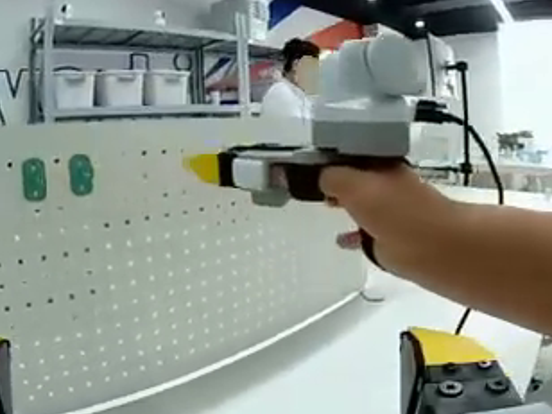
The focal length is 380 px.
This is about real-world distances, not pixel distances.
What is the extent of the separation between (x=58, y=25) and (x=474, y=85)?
5482 mm

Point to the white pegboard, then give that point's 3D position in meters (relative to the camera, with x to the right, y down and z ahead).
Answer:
[137, 262], at (-0.162, 0.069, 0.427)

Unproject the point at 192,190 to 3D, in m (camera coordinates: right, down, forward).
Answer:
(-0.104, -0.020, 0.467)

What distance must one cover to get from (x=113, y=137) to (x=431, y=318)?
2.112 feet

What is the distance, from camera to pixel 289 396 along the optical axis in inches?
19.03

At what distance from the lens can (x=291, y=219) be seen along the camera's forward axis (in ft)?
1.998

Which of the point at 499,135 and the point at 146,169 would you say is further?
the point at 499,135

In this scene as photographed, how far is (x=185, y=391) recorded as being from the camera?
1.592 ft

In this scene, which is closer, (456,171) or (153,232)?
(153,232)

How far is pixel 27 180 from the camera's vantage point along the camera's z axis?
1.053 ft

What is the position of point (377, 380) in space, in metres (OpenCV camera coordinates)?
(0.159, 0.257, 0.509)

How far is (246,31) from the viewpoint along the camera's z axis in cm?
282.1

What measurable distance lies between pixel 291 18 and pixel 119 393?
426.4 cm

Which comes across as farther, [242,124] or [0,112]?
[0,112]

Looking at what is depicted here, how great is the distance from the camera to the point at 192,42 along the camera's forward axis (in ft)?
8.952

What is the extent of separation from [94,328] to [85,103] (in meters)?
2.021

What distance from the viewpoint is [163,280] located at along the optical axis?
1.500 ft

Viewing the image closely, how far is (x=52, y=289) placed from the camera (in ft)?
1.168
